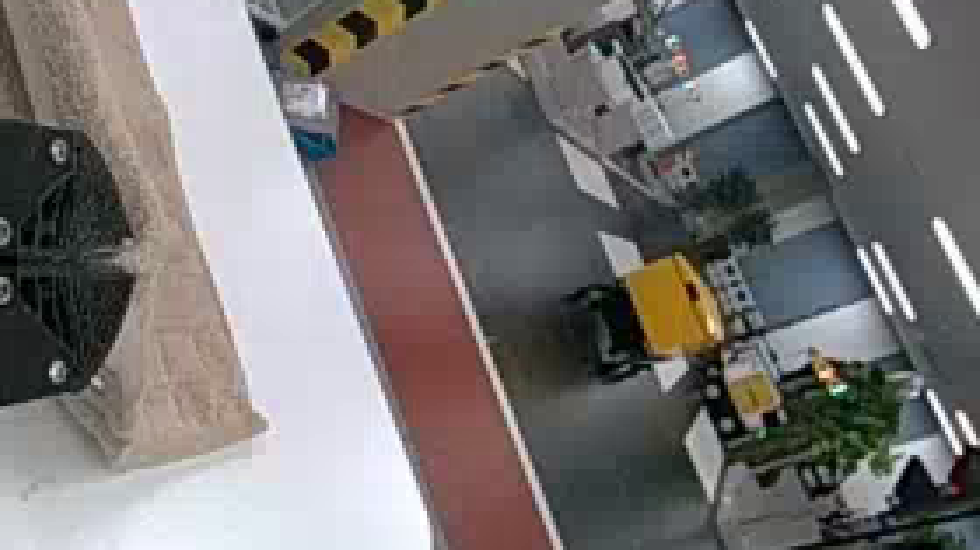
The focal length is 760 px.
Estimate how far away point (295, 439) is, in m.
0.481
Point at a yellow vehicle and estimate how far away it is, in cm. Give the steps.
Pixel: (659, 320)
Opposite edges: (592, 336), (711, 296)
Size in the image = sqrt((711 - 592)**2 + (336 - 296)**2) = 126 px
Real size ~ 74.4 cm
Depth = focal length * real size / size in the image = 760 * 74.4 / 126 = 448.8 cm
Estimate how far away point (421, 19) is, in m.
2.458
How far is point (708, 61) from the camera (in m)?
12.518
